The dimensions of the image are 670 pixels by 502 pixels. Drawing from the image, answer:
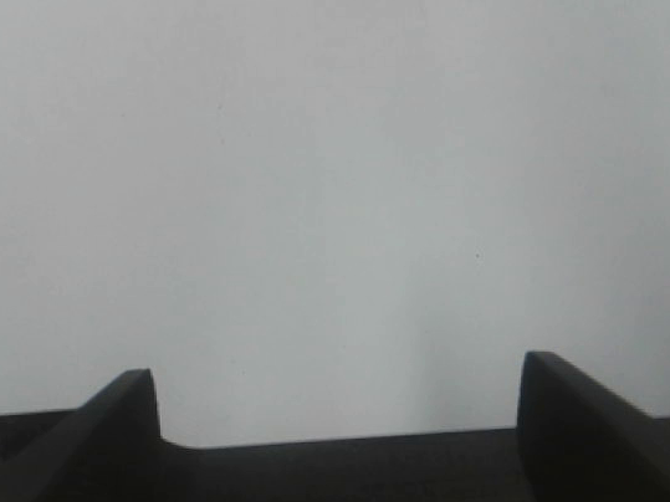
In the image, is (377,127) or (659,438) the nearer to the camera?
(659,438)

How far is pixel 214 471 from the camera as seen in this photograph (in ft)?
1.03

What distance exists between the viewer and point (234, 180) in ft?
1.18

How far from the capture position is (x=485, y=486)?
30.1cm

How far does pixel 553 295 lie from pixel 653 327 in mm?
49

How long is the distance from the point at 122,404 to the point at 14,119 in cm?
34.3

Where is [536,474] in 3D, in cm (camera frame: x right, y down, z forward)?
(3.5, 3.9, 11.2)

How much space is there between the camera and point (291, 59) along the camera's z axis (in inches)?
14.78

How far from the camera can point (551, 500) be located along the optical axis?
106 mm

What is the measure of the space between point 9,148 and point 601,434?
1.261ft

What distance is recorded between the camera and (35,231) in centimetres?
36.2

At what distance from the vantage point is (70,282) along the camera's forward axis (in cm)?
35.2

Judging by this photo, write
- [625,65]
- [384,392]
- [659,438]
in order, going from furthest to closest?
[625,65]
[384,392]
[659,438]

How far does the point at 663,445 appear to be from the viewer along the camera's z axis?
0.09m

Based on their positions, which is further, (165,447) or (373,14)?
(373,14)

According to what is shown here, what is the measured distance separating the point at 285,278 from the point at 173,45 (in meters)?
0.17

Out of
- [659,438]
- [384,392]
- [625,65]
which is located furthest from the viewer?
[625,65]

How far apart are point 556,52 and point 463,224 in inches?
4.59

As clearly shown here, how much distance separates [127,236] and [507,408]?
226 mm

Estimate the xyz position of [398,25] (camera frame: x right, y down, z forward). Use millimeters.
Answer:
(38, -136, 374)

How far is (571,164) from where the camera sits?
0.34m

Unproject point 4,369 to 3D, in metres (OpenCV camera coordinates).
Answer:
(-0.181, 0.065, 0.342)

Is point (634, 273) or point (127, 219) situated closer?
point (634, 273)
